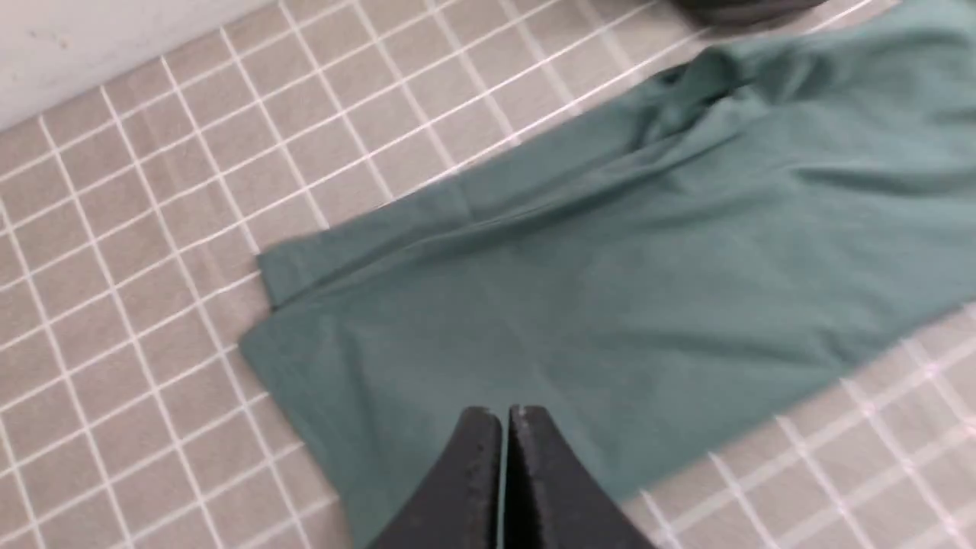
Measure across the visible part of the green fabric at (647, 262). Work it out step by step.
Physical span: about 23.2 cm
Opposite edges: (581, 116), (728, 439)
Span in the image = sqrt((728 - 581)^2 + (439 - 116)^2) = 355 px
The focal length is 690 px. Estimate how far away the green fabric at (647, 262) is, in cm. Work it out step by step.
Depth = focal length * physical span / span in the image = 690 * 23.2 / 355 = 45.1 cm
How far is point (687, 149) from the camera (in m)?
0.457
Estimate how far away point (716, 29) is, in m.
0.507
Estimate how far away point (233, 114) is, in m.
0.478
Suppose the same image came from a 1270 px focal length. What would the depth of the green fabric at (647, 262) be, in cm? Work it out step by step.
Depth = focal length * physical span / span in the image = 1270 * 23.2 / 355 = 83.0 cm
